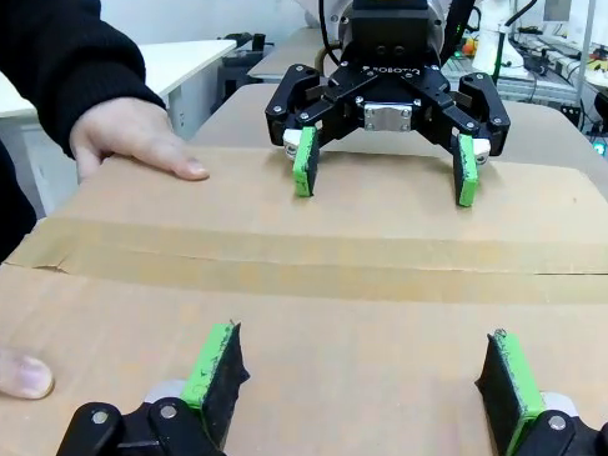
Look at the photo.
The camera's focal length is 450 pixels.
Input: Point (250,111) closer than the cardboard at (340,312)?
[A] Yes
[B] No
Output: [B] No
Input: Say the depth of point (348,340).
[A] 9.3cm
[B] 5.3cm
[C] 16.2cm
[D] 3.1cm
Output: [C] 16.2cm
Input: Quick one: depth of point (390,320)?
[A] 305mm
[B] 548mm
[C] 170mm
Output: [C] 170mm
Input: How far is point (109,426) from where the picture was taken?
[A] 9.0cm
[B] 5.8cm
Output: [A] 9.0cm
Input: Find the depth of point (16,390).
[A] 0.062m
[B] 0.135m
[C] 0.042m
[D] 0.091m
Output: [B] 0.135m
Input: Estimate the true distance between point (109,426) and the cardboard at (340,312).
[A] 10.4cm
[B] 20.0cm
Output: [A] 10.4cm
